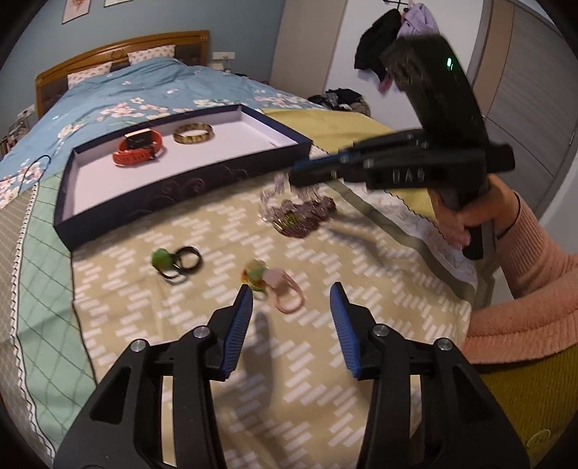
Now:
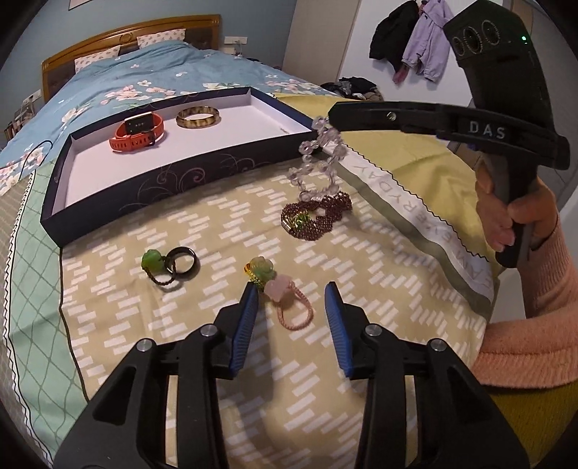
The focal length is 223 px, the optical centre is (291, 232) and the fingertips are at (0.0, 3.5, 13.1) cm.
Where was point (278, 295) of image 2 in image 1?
[274, 283]
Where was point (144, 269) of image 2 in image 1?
[153, 266]
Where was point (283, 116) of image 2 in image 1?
[272, 131]
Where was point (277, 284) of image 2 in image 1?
[273, 274]
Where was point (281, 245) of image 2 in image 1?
[273, 243]
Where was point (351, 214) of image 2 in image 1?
[336, 215]
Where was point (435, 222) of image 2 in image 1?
[415, 219]
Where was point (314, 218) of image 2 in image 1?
[302, 219]
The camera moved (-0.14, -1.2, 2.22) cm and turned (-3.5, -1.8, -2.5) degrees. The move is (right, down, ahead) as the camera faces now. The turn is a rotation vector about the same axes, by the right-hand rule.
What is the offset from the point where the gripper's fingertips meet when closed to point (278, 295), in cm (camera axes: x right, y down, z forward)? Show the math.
Same point in image 1: (274, 283)
Lens distortion: small
Corrected for the turn = (274, 283) rotated by (3.5, 1.8, 2.5) degrees = (279, 268)
Disparity in y = 268 - 295 = -27 px
Pixels from centre = 268 - 232 = 36 px
Depth = (focal length * move down - pixels from centre * move ahead) / disparity = (223 * (-1.2) - 36 * 2.22) / (-27) = (-267.6 - 79.92) / (-27) = -347.52 / (-27) = 12.9 cm
Right of the camera: about -0.8 cm
Down from the camera: about 3.8 cm
Offset = (right, down, depth) - fingertips = (-0.8, 3.8, 12.9) - (0.0, 3.5, 13.1) = (-0.8, 0.3, -0.2) cm
Would the fingertips close on that exact spot? yes
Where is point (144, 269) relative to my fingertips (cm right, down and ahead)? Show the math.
Same point in image 1: (153, 266)
Lens distortion: too large to triangulate
Depth: about 11.5 cm
Right of the camera: about -9.2 cm
Down from the camera: about 2.3 cm
Offset = (right, down, depth) - fingertips = (-9.2, 2.3, 11.5) - (0.0, 3.5, 13.1) = (-9.2, -1.2, -1.6) cm
Would the fingertips close on that exact spot? no
